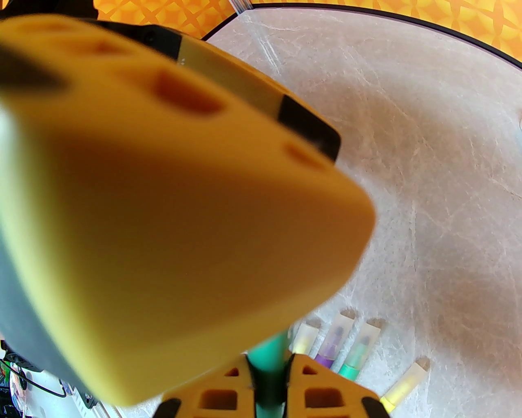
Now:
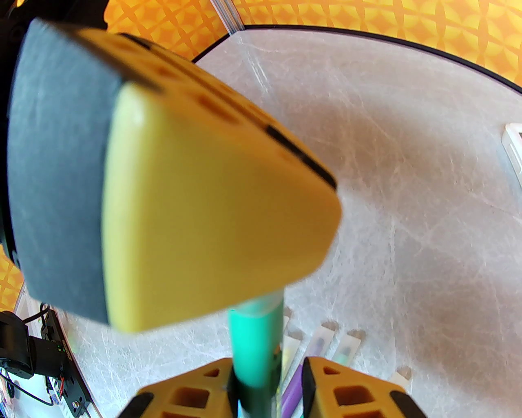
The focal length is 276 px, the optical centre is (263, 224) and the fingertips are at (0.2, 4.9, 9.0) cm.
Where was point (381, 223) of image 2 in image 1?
[402, 206]
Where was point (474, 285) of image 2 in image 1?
[493, 275]
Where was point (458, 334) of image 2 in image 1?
[476, 324]
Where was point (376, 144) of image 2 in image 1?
[395, 125]
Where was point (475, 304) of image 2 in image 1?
[494, 294]
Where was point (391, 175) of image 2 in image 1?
[411, 157]
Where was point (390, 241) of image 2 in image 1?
[411, 226]
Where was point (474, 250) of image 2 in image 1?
[494, 238]
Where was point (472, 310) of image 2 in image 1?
[490, 300]
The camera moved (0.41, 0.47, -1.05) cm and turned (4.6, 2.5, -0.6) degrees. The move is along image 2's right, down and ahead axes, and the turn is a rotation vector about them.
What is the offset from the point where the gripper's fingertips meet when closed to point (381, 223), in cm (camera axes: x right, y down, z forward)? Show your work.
Match in image 1: (402, 206)
Lens distortion: small
With the camera's turn undone = (402, 206) rotated by (-4.6, -2.5, 0.6) degrees = (387, 230)
Parallax in y = 230 - 223 = 7 px, too small to triangulate
Estimated depth ~ 23.2 cm
Right of the camera ~ 10.6 cm
Down from the camera ~ -0.2 cm
From the fingertips = (right, down, depth) - fingertips = (10.6, -0.2, 23.2) - (0.2, 4.9, 9.0) = (10.4, -5.1, 14.2) cm
Between the fingers? no
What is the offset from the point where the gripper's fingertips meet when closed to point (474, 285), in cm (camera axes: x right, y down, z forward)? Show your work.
Match in image 1: (493, 275)
Lens distortion: too large to triangulate
Estimated depth ~ 17.5 cm
Right of the camera ~ 17.9 cm
Down from the camera ~ 5.2 cm
From the fingertips = (right, down, depth) - fingertips = (17.9, 5.2, 17.5) - (0.2, 4.9, 9.0) = (17.7, 0.3, 8.5) cm
Between the fingers? no
